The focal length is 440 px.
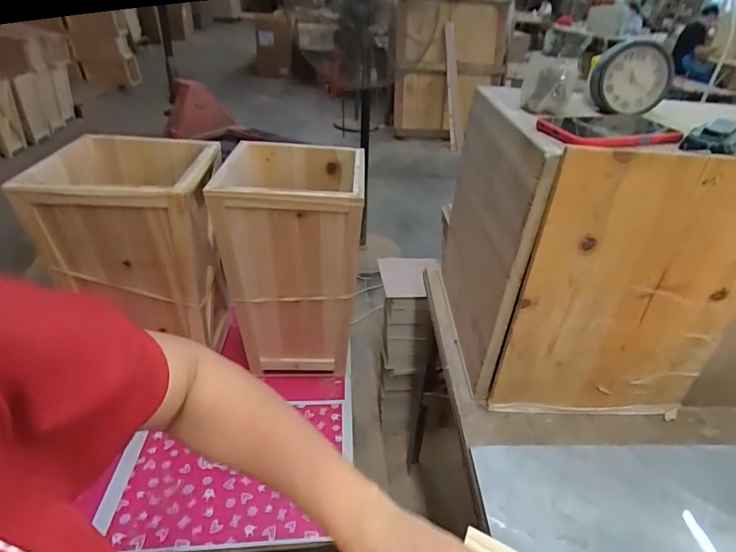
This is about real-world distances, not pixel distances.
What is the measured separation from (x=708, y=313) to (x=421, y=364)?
0.699m

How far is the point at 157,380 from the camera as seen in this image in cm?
32.2

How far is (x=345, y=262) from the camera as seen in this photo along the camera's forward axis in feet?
2.616

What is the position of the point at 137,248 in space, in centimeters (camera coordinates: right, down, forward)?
(-37.6, -4.6, 74.3)

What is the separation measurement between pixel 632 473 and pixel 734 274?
0.870 feet

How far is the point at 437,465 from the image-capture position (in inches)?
48.56

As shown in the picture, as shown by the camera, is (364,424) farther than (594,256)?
Yes

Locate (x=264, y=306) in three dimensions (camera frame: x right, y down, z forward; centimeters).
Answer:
(-19.5, 5.8, 84.9)

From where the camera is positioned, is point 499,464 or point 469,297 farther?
point 469,297

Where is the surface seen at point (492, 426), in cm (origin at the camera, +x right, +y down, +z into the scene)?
(17.0, 20.4, 58.1)

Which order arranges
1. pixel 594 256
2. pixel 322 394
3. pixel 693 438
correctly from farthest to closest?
1. pixel 322 394
2. pixel 693 438
3. pixel 594 256

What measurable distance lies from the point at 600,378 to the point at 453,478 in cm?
76.7

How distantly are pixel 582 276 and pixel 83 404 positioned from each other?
471 mm

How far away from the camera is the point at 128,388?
0.966ft

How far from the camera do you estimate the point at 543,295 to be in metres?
0.499

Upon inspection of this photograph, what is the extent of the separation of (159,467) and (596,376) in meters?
0.739

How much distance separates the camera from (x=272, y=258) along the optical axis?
78.6 cm

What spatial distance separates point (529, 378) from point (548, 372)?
0.088 ft

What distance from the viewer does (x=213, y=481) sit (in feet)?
2.511

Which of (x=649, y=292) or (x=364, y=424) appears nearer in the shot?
(x=649, y=292)

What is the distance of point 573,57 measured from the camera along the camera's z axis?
0.528 meters

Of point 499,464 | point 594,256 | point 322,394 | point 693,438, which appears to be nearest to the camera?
point 594,256

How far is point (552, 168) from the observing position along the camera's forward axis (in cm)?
43.4
